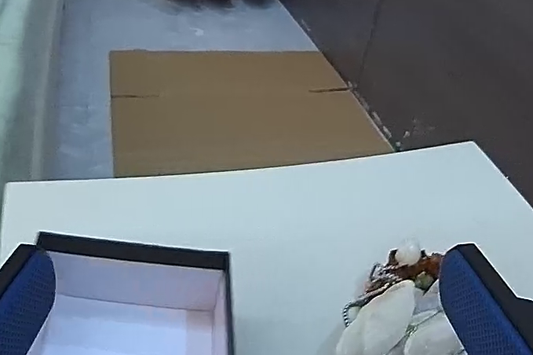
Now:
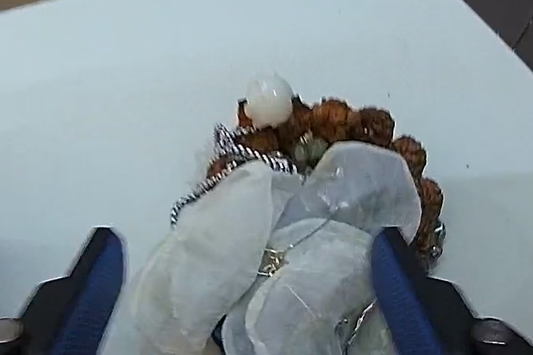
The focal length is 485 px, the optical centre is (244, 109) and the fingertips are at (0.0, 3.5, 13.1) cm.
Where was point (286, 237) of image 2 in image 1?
[418, 318]
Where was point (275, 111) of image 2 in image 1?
[412, 257]
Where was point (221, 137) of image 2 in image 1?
[377, 270]
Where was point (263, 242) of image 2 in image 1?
[409, 319]
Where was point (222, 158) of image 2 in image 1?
[378, 280]
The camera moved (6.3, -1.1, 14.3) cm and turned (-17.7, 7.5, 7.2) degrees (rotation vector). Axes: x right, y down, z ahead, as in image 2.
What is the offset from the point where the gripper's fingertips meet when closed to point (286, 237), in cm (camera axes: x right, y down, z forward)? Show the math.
In image 1: (418, 318)
Lens distortion: too large to triangulate
Depth by eye ~ 13.6 cm
Right of the camera = (x - centre x) * depth / focal length = (286 - 244) * 13.6 / 485 = 1.2 cm
Down from the camera = (y - centre y) * depth / focal length = (237 - 109) * 13.6 / 485 = 3.6 cm
From the fingertips = (right, down, depth) - fingertips = (1.2, 3.6, 13.6) - (0.0, 3.5, 13.1) = (1.2, 0.1, 0.5) cm
If I closed now, would that point be between the fingertips? yes
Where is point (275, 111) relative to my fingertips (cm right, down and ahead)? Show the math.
In image 1: (412, 257)
Lens distortion: too large to triangulate
Depth by eye ~ 16.8 cm
Right of the camera = (x - centre x) * depth / focal length = (275 - 244) * 16.8 / 485 = 1.1 cm
Down from the camera = (y - centre y) * depth / focal length = (111 - 109) * 16.8 / 485 = 0.1 cm
From the fingertips = (right, down, depth) - fingertips = (1.1, 0.1, 16.8) - (0.0, 3.5, 13.1) = (1.1, -3.4, 3.7) cm
If I closed now, would that point be between the fingertips? no
